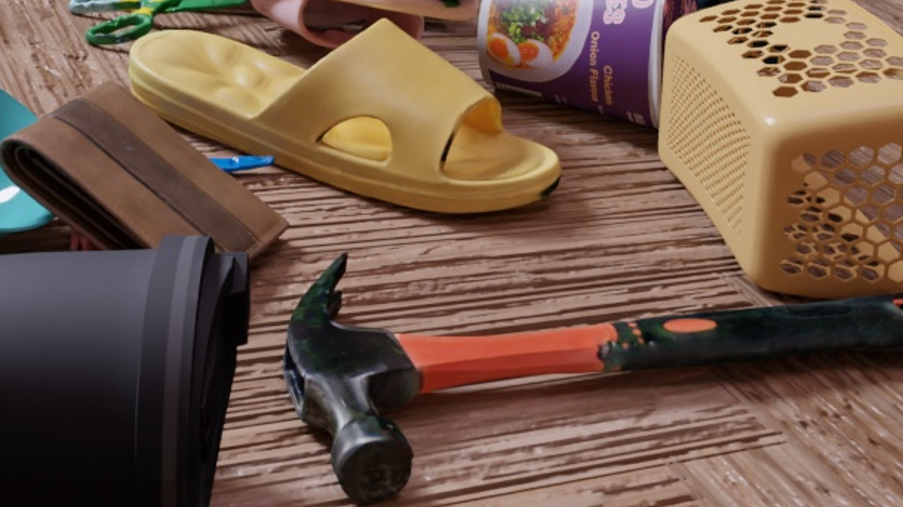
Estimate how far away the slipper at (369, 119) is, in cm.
77.3
